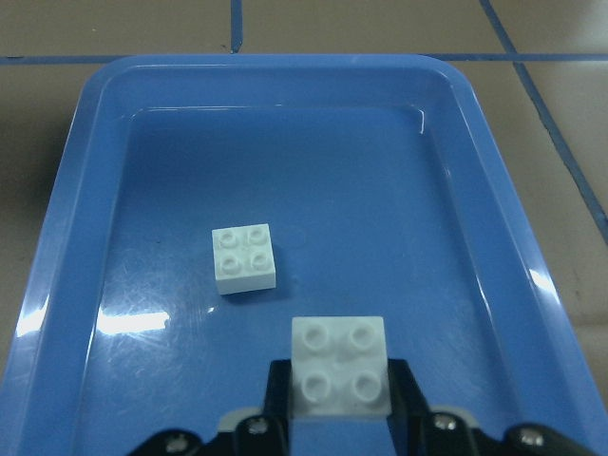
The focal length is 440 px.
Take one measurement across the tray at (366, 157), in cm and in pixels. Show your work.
Real size: about 26.2 cm
Opposite edges: (36, 255), (540, 253)
Size in pixels = sqrt((540 - 36)^2 + (255 - 253)^2) = 504 px
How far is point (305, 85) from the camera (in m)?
0.325
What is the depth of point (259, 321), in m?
0.240
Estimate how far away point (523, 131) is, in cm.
33.4
